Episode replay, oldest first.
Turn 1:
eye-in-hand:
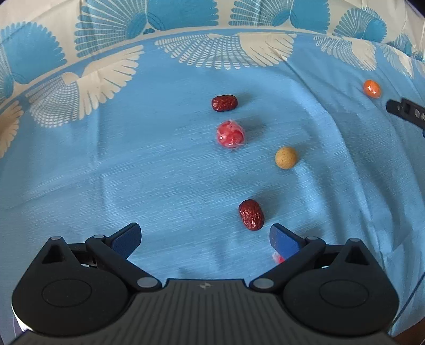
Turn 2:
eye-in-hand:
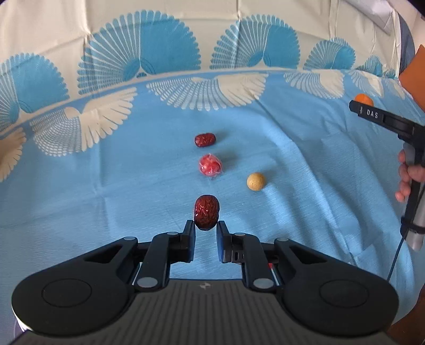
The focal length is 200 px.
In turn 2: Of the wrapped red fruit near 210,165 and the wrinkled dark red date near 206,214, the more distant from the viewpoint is the wrapped red fruit.
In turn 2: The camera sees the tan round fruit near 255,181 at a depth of 26 cm.
